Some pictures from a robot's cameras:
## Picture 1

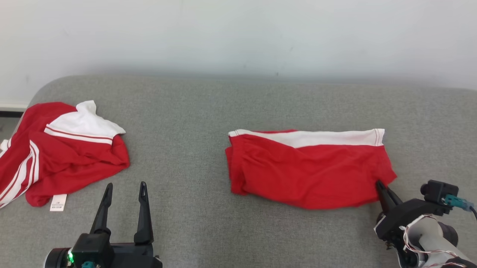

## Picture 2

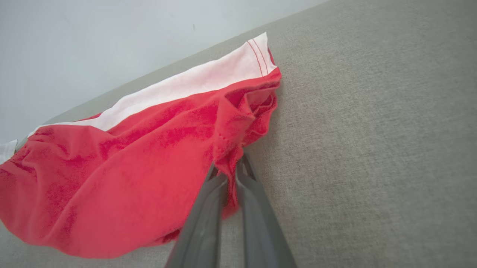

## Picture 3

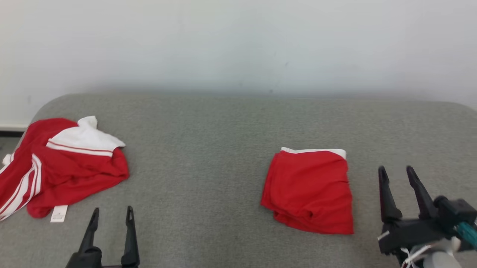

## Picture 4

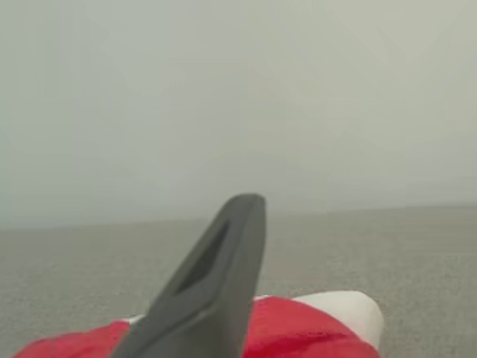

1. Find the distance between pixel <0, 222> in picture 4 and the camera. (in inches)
Approx. 30.3 inches.
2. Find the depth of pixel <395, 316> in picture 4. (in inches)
Approx. 11.9 inches.
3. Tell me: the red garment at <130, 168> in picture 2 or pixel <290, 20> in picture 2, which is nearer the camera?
The red garment at <130, 168> in picture 2.
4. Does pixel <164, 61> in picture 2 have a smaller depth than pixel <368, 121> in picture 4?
Yes.
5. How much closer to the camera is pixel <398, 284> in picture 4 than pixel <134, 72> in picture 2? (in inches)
6.9 inches.
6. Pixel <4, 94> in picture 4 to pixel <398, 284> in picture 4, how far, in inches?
Approx. 19.9 inches.
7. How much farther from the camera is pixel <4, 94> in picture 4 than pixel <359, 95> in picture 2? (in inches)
22.0 inches.
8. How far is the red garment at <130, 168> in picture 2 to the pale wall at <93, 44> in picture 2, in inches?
Approx. 19.0 inches.
